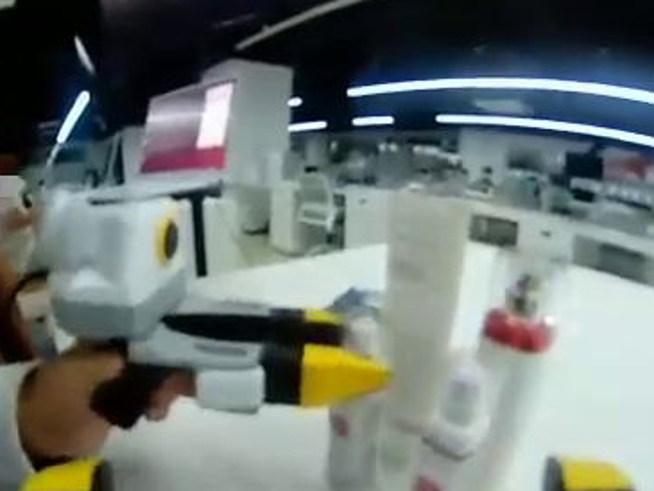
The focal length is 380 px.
**Question:** Taking point column 499, row 371 as the reference, how far behind it is point column 522, row 176 in depth?
**Answer:** 448.9 centimetres, approximately.

**Question:** Depth estimate for point column 61, row 242, please.
**Answer:** Maybe 15.3 centimetres.

**Question:** Compared with point column 559, row 103, is point column 77, row 312 farther from the camera? Reply YES or NO.
**Answer:** NO.

**Question:** how much behind point column 484, row 375 is point column 481, row 257
**Answer:** Depth difference is 81.2 centimetres.

